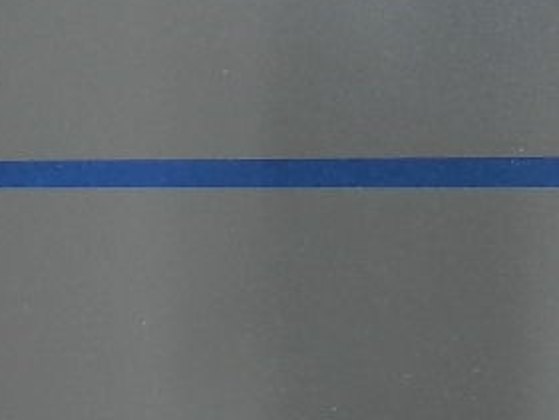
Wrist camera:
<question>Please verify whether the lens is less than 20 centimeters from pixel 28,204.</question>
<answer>no</answer>
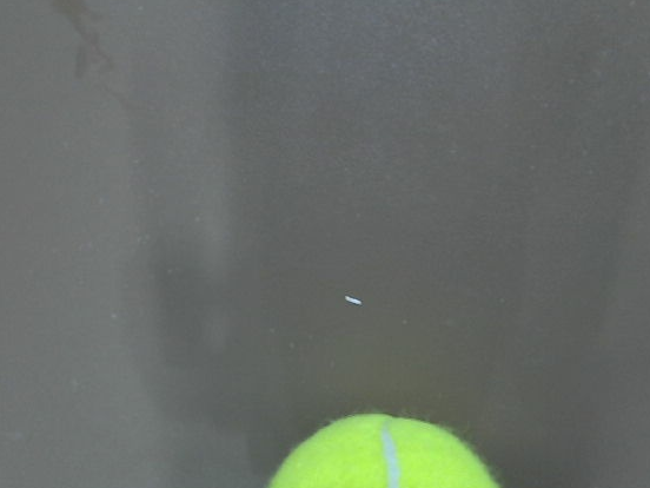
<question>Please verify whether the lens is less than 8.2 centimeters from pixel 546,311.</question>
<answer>no</answer>
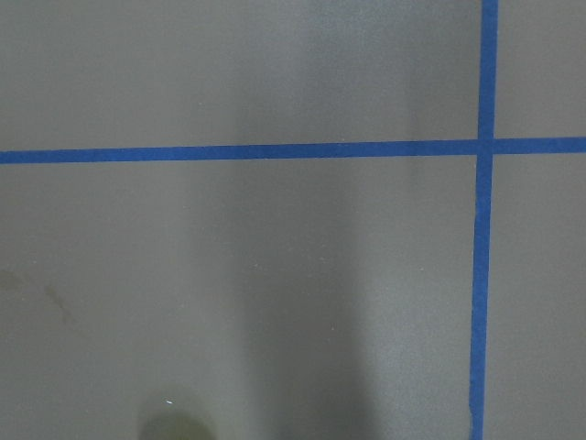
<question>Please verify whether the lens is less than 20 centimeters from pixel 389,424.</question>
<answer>no</answer>
